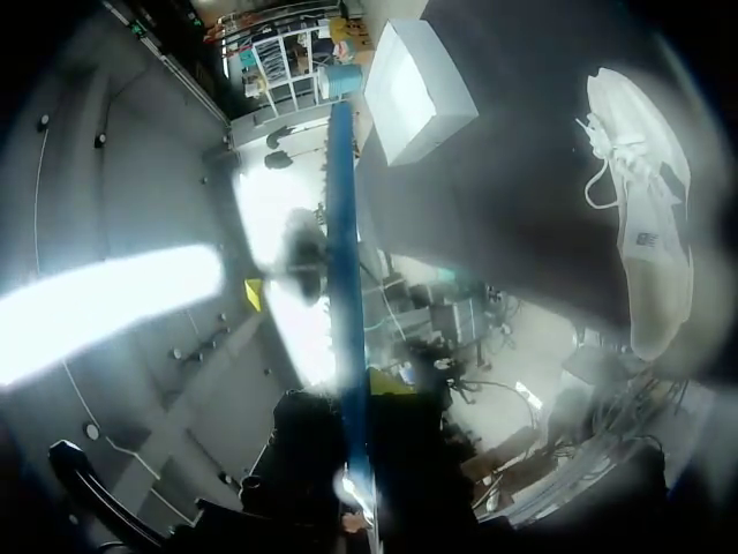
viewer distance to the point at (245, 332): 3.73 m
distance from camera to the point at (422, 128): 0.41 m
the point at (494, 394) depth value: 2.04 m
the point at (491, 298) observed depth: 1.76 m
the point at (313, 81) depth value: 3.41 m
